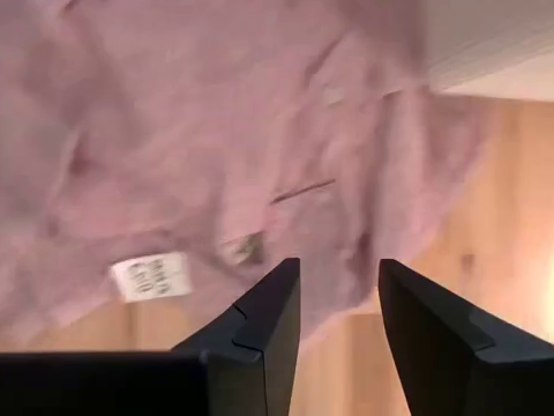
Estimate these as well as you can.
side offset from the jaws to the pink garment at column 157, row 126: Left: 10 cm
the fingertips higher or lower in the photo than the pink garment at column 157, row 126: Lower
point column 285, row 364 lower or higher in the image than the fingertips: Lower
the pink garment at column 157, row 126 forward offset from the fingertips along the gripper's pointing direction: 13 cm
